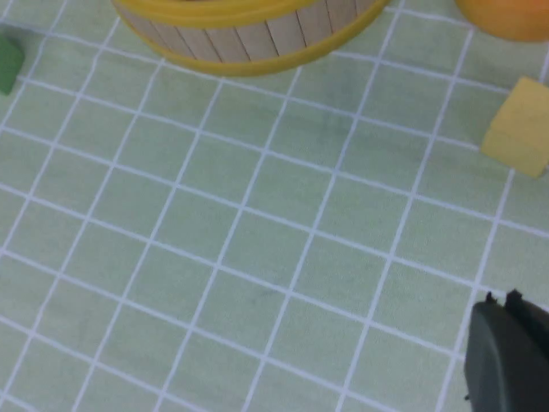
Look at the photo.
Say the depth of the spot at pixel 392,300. Seen from the camera, the spot at pixel 392,300 lies at a depth of 29.8 centimetres.
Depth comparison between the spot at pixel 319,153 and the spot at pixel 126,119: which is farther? As for the spot at pixel 319,153 and the spot at pixel 126,119, the farther away is the spot at pixel 126,119.
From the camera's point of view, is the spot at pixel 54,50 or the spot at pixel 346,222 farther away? Looking at the spot at pixel 346,222 and the spot at pixel 54,50, the one further back is the spot at pixel 54,50.
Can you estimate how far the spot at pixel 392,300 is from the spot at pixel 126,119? Straight-line distance, the spot at pixel 126,119 to the spot at pixel 392,300: 23.4 centimetres.
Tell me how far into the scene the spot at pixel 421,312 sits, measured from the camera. The estimated depth of the spot at pixel 421,312 from the camera is 29.2 centimetres.
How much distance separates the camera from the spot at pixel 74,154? From where the picture was taken, the spot at pixel 74,154 is about 39.6 centimetres away.
